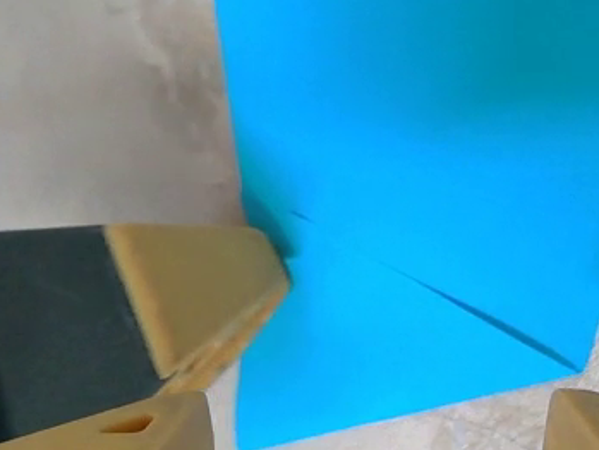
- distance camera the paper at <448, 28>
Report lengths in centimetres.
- roughly 11.8 cm
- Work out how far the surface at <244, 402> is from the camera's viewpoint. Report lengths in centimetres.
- roughly 21.7 cm
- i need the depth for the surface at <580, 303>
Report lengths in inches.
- roughly 4.5 in
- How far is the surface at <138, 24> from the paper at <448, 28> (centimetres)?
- roughly 11.4 cm
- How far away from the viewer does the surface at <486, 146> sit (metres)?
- roughly 0.120 m
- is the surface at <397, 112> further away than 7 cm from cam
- yes
